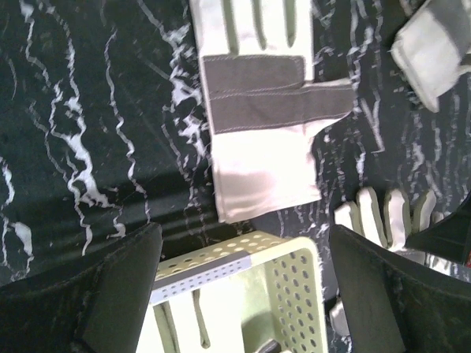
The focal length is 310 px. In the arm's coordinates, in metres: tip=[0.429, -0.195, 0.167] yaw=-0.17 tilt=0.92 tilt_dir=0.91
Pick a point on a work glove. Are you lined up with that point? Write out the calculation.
Work glove: at (360, 216)
Where the gripper would land if lowered vertically: (158, 198)
Gap right in the picture ≈ 0.255 m
Gap up in the picture ≈ -0.037 m
Picture right, in the arm's axes = (cos(yaw), sin(yaw)) = (cos(-0.17), sin(-0.17)) = (0.986, -0.169)
Picture up, in the arm's axes = (-sin(yaw), cos(yaw)) = (0.169, 0.986)
Move = gap right * picture right + gap up * picture up = 0.255 * (0.986, -0.169) + (-0.037) * (0.169, 0.986) = (0.245, -0.080) m
Target = tip + move = (0.429, -0.195) + (0.245, -0.080) = (0.674, -0.275) m
Length of the move = sqrt(0.245^2 + (-0.080)^2) = 0.258 m
Lined up (within 0.02 m)? 0.258 >= 0.02, so no
